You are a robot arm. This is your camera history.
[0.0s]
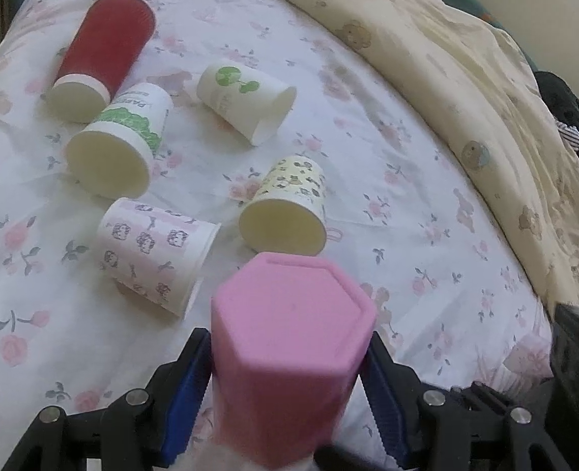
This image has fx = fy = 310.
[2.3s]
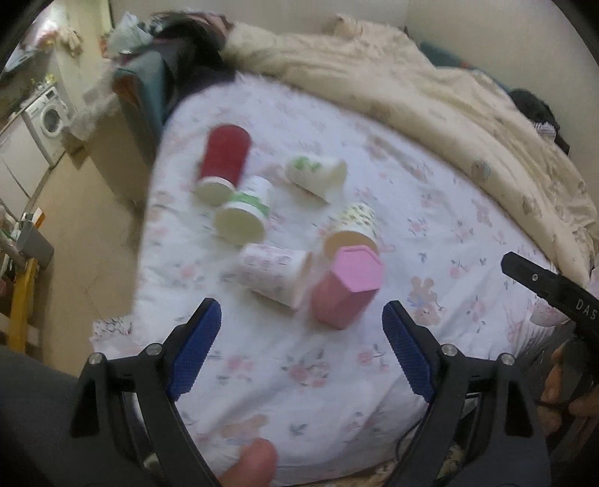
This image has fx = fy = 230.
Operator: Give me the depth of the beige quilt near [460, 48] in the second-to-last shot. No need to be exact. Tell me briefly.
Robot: 577 millimetres from the camera.
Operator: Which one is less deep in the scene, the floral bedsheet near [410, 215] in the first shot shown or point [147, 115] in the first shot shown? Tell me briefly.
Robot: Going with point [147, 115] in the first shot shown.
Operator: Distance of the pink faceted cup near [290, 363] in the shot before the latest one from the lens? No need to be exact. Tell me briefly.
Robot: 81 millimetres or so.
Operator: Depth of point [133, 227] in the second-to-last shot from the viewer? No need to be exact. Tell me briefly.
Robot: 169 millimetres from the camera.
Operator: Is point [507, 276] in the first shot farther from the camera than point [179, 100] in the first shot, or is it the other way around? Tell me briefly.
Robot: That would be point [507, 276] in the first shot.
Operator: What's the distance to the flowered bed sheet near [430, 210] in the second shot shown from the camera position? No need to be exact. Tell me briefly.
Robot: It's roughly 374 millimetres from the lens.
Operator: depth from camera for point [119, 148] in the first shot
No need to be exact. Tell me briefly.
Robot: About 181 millimetres.
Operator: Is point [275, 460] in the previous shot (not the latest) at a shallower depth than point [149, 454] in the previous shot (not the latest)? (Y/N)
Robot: N
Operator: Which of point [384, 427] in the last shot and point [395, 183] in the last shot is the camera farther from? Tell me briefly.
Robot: Point [395, 183] in the last shot is further away.
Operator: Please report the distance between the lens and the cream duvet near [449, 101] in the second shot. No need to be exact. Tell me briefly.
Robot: The cream duvet near [449, 101] in the second shot sits about 532 millimetres away.
